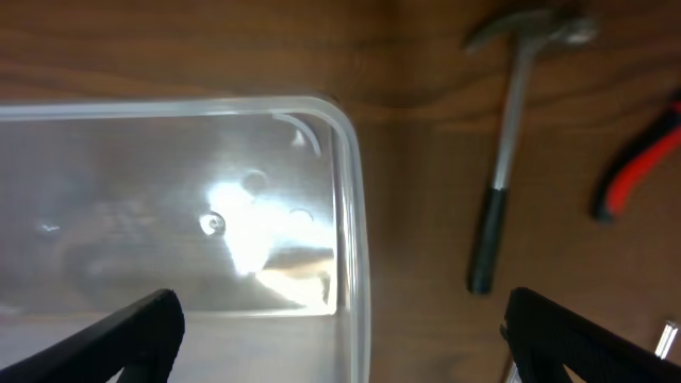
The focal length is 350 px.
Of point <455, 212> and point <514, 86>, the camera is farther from point <455, 212>.
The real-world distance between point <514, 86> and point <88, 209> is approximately 28.9 cm.
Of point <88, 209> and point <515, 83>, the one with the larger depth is point <88, 209>.
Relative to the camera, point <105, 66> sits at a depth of 20.6 cm.
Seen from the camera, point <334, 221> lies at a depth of 23.9 cm.
